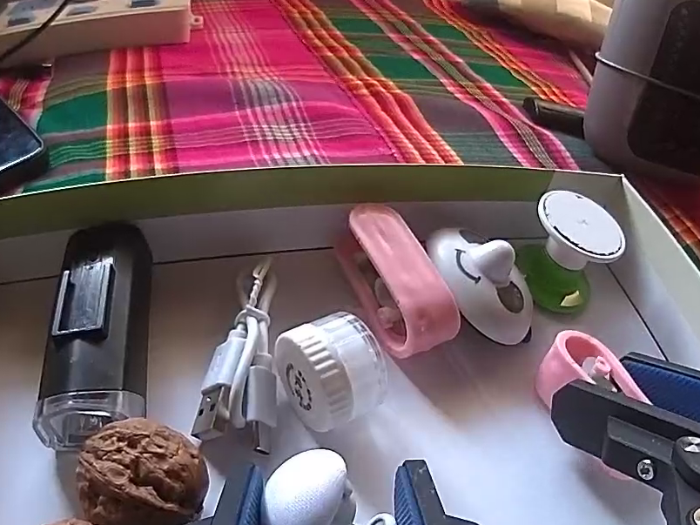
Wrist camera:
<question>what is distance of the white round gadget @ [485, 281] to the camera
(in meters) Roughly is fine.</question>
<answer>0.16 m.</answer>
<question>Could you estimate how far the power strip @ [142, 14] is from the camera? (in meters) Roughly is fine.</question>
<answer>0.27 m.</answer>
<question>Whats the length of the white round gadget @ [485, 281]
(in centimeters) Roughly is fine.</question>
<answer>4 cm.</answer>
